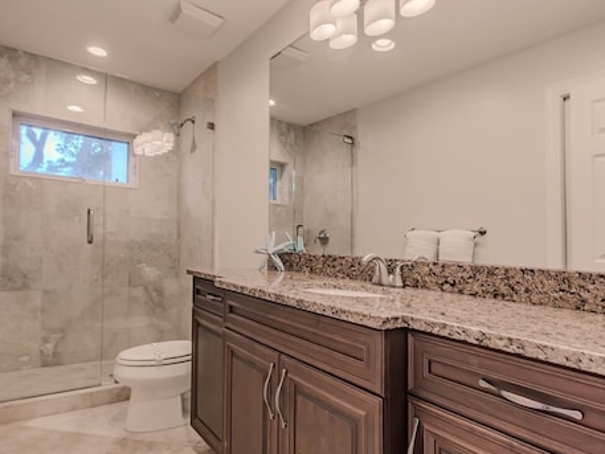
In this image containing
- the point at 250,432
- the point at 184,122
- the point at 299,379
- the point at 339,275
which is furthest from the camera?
the point at 184,122

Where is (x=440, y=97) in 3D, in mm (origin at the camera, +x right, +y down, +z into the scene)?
(517, -482, 1403)

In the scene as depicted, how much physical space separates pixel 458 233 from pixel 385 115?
0.62 metres

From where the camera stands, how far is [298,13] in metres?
2.17

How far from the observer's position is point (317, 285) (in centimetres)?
150

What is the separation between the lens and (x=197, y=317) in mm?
1843

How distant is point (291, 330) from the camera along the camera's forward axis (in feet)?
3.59

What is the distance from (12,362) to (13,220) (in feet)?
3.41

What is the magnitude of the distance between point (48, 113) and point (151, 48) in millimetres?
963

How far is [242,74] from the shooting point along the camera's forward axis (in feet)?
8.70

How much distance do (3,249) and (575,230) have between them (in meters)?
3.39

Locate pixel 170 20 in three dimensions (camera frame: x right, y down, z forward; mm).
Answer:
(-839, -1309, 2457)

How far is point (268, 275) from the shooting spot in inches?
70.7

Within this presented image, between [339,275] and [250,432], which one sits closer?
[250,432]

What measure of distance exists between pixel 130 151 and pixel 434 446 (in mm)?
3243

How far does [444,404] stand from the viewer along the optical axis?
0.73 meters

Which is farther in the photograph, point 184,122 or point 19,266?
point 184,122

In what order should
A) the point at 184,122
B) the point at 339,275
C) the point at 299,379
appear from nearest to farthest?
1. the point at 299,379
2. the point at 339,275
3. the point at 184,122

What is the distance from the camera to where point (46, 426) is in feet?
7.16

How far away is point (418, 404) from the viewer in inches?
30.7

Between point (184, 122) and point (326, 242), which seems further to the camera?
point (184, 122)

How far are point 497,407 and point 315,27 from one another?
1.81 meters

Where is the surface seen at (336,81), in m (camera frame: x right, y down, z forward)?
(0.17, -0.72, 1.88)
